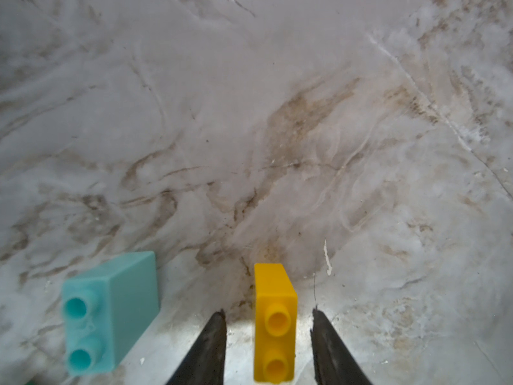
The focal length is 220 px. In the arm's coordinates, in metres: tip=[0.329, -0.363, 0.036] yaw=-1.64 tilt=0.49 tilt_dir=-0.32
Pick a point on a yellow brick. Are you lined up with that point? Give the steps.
Yellow brick: at (274, 300)
Where the gripper would land: (270, 322)
Gap right in the picture: about 0.000 m
Gap up in the picture: about 0.016 m
Picture right, in the arm's axes = (cos(yaw), sin(yaw)) = (cos(-1.64), sin(-1.64)) = (-0.069, -0.998)
Picture up, in the arm's axes = (-sin(yaw), cos(yaw)) = (0.998, -0.069)
Move = gap right * picture right + gap up * picture up = 0.000 * (-0.069, -0.998) + 0.016 * (0.998, -0.069) = (0.016, -0.001) m
Goal = tip + move = (0.329, -0.363) + (0.016, -0.001) = (0.345, -0.364) m
Length of the move = sqrt(0.016^2 + (-0.001)^2) = 0.016 m
Lined up (within 0.02 m)? 0.016 < 0.02, so yes
